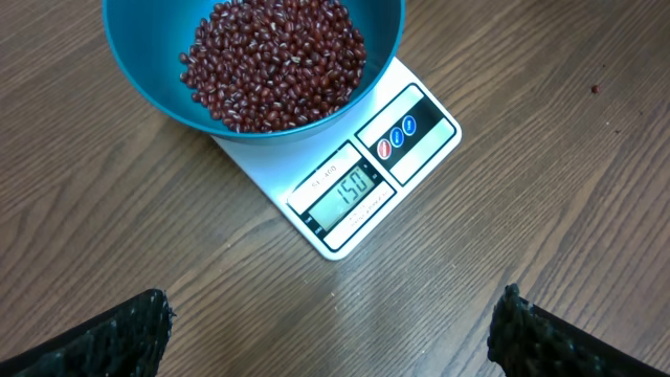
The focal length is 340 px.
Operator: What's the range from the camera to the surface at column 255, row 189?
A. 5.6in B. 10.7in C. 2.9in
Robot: B.
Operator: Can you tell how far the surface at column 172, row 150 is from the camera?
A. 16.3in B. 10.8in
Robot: B.
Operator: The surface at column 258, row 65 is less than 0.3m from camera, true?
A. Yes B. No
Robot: A.
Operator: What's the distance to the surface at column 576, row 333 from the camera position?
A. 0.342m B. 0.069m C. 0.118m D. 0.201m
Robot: B.
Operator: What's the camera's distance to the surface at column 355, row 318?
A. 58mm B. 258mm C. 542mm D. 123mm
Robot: B.
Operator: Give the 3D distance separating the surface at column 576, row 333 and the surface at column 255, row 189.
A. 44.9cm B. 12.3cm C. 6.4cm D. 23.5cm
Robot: D.
